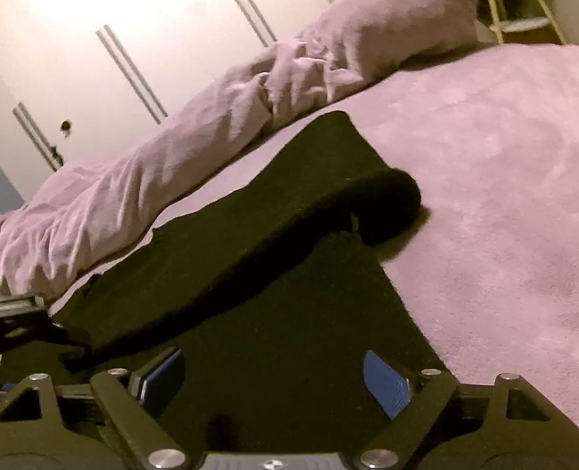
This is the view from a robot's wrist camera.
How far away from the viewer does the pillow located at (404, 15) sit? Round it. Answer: Maybe 19 inches.
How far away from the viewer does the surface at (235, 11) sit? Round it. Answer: Maybe 72 inches.
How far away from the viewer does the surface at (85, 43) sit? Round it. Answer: Maybe 70 inches.
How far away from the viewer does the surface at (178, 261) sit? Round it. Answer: Maybe 13 inches.
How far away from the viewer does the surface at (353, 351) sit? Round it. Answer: Maybe 6 inches.
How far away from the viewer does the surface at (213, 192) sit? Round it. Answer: Maybe 22 inches.
